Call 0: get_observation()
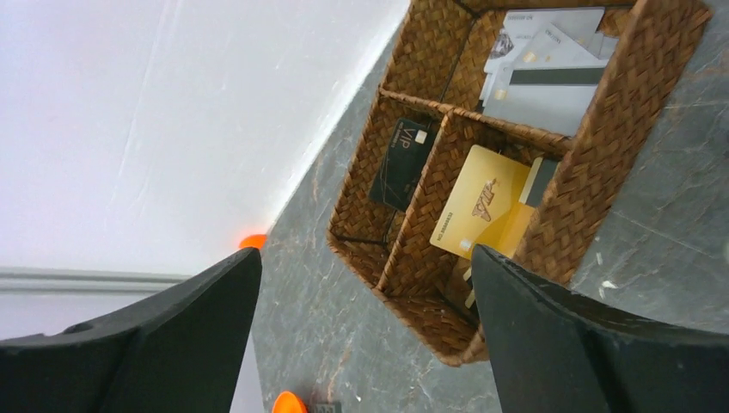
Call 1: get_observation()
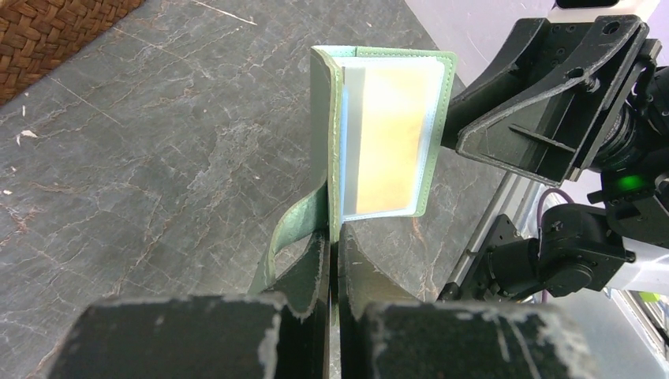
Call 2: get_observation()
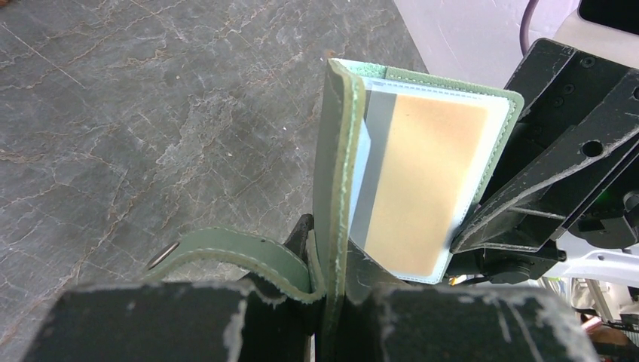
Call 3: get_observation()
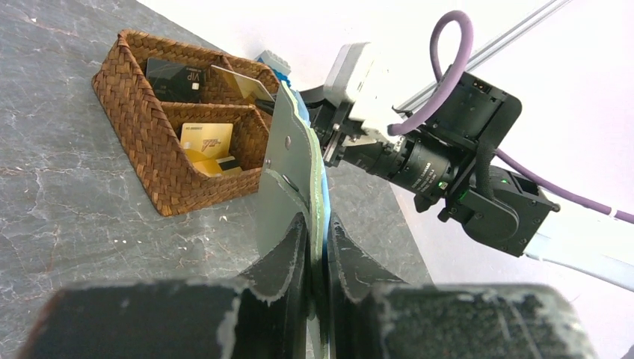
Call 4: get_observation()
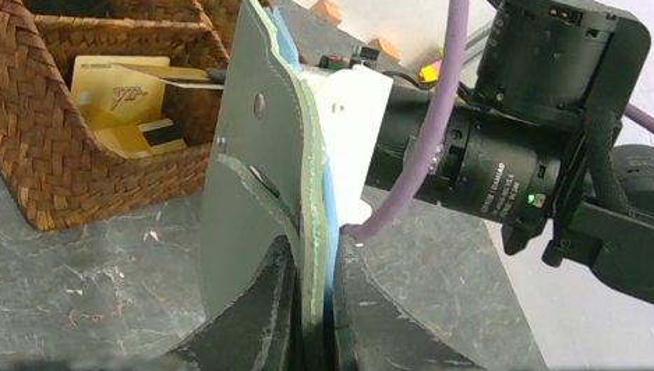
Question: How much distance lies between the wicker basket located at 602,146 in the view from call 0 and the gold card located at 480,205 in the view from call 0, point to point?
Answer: 10.3 cm

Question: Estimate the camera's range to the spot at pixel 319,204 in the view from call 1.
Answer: 12.8 cm

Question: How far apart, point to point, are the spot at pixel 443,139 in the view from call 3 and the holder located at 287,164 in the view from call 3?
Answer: 17.2 cm

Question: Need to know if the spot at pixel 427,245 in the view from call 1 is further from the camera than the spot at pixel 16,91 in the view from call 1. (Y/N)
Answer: Y

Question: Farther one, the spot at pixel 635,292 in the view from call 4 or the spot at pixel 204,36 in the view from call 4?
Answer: the spot at pixel 204,36 in the view from call 4

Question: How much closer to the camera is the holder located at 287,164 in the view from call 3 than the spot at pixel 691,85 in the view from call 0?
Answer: 5.2 cm

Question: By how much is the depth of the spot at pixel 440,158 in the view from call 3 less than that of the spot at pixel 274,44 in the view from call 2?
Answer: 6.1 cm

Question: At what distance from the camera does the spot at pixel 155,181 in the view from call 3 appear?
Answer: 33.5 cm

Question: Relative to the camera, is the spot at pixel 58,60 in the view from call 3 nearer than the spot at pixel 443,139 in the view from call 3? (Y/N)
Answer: N

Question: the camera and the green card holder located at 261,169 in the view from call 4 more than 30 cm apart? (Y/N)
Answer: N

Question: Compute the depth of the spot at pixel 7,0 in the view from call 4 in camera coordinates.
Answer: 31.1 cm

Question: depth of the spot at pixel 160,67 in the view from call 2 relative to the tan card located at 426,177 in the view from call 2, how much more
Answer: 12.1 cm

